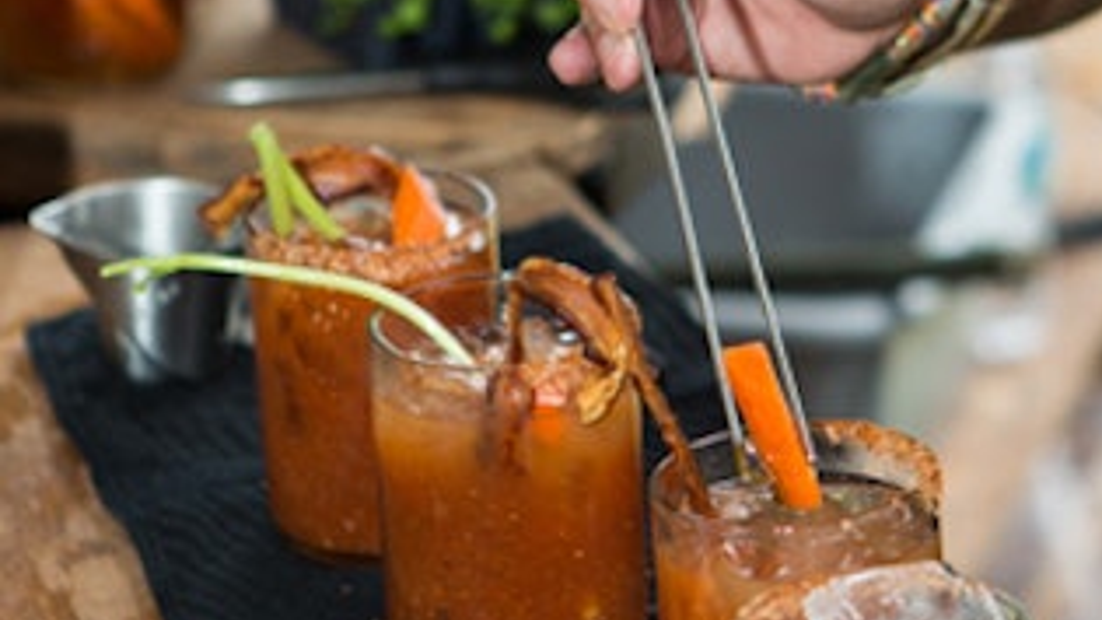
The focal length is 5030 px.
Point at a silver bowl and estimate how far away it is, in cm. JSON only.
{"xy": [141, 302], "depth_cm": 144.0}
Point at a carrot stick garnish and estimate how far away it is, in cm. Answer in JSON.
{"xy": [771, 425], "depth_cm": 122.0}
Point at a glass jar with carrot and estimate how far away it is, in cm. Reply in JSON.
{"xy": [764, 555], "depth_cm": 119.8}
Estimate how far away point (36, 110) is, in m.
1.799
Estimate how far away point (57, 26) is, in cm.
180.3
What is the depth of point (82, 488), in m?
1.405
